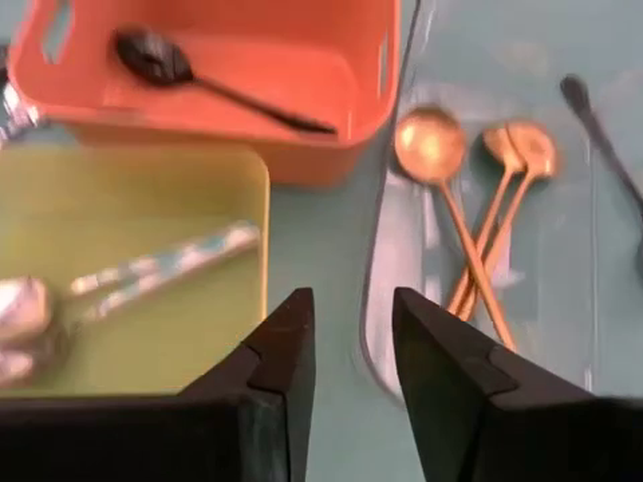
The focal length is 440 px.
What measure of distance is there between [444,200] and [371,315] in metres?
0.097

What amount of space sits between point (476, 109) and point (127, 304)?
0.281 metres

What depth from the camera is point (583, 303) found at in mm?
281

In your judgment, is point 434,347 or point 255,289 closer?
point 434,347

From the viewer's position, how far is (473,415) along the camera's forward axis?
0.211 ft

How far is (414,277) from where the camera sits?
0.277 m

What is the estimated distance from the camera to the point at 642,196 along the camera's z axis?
0.317 m

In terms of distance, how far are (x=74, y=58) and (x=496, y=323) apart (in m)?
0.303

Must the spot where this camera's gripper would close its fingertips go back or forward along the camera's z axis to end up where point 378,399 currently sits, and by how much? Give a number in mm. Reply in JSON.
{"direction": "forward", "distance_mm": 137}

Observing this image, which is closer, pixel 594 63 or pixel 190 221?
pixel 190 221

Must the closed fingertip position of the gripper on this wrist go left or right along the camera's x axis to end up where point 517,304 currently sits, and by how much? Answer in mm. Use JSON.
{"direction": "right", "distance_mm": 117}

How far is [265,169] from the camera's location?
230 millimetres

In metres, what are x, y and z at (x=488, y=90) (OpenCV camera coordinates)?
(0.130, -0.117, 0.341)

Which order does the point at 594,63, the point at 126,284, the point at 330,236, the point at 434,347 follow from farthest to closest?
the point at 594,63 → the point at 330,236 → the point at 126,284 → the point at 434,347

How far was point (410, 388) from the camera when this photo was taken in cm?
9.0

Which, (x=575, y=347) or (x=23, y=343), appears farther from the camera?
(x=575, y=347)

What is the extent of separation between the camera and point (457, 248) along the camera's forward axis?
28.7 centimetres

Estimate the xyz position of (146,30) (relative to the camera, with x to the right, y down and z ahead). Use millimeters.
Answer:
(-128, -154, 311)

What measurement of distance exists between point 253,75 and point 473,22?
0.195 meters

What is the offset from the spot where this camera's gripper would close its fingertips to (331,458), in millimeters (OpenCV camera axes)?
(-2, 98, 123)

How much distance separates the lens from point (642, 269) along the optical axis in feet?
0.965

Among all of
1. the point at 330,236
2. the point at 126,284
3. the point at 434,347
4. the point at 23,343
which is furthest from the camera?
the point at 330,236

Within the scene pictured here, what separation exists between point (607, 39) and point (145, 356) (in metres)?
0.437

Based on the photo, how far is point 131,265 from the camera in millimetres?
252

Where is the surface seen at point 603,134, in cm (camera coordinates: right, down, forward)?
(21.4, -8.1, 33.5)

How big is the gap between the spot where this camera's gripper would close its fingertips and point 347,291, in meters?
0.161
